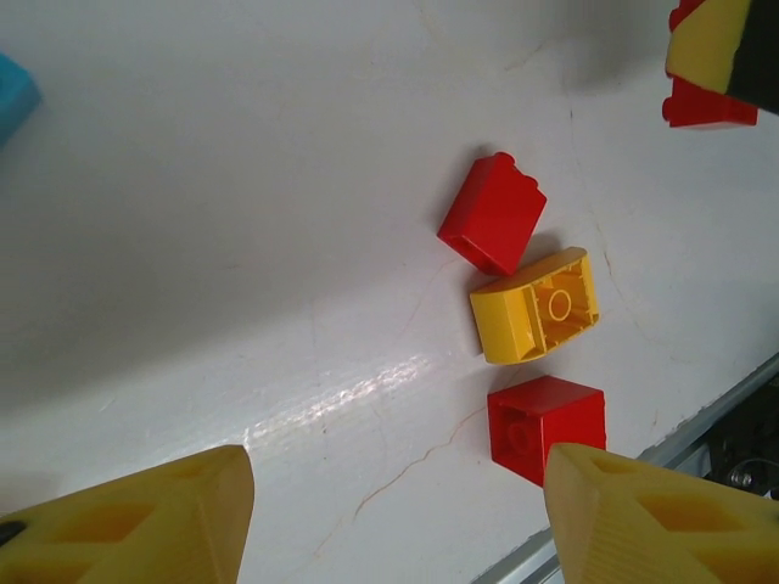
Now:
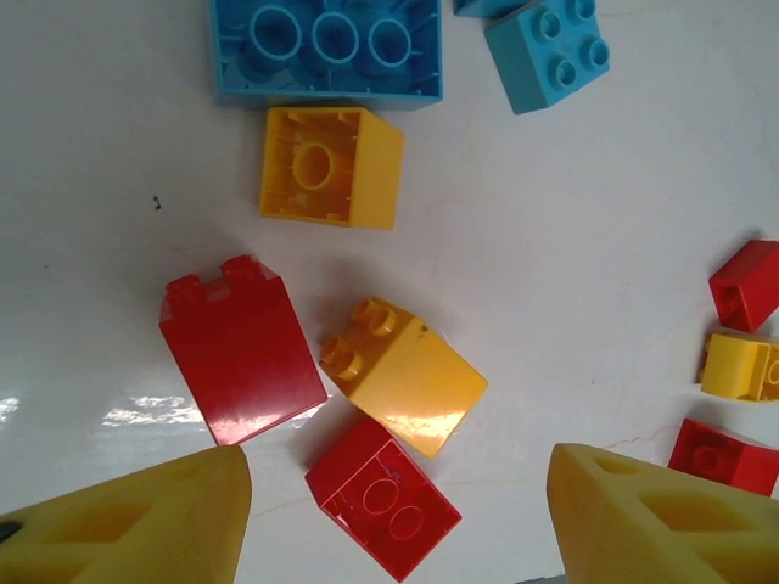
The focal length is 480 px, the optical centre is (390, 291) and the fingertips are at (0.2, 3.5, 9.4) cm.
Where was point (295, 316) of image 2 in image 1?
out of view
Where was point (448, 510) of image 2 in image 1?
out of view
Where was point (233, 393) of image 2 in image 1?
out of view
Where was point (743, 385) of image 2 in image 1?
[522, 340]
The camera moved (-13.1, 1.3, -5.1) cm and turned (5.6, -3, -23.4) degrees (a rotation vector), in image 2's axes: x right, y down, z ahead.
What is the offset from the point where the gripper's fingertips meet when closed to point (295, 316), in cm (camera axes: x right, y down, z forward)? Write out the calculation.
Match in image 1: out of view, so can't triangulate
Depth by eye ≈ 12.7 cm
Right of the camera = (x - centre x) * depth / focal length = (295 - 390) * 12.7 / 480 = -2.5 cm
Down from the camera = (y - centre y) * depth / focal length = (316 - 291) * 12.7 / 480 = 0.7 cm
From the fingertips = (right, down, depth) - fingertips = (-2.5, 0.7, 12.7) - (0.2, 3.5, 9.4) = (-2.7, -2.8, 3.3) cm
Is that point where the fingertips would close? no
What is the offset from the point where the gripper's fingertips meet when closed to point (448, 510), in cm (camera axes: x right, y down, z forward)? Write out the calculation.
Match in image 1: out of view, so can't triangulate
Depth by eye ≈ 17.0 cm
Right of the camera = (x - centre x) * depth / focal length = (448 - 390) * 17.0 / 480 = 2.1 cm
Down from the camera = (y - centre y) * depth / focal length = (510 - 291) * 17.0 / 480 = 7.8 cm
From the fingertips = (right, down, depth) - fingertips = (2.1, 7.8, 17.0) - (0.2, 3.5, 9.4) = (1.9, 4.3, 7.6) cm
Is that point where the fingertips would close? no
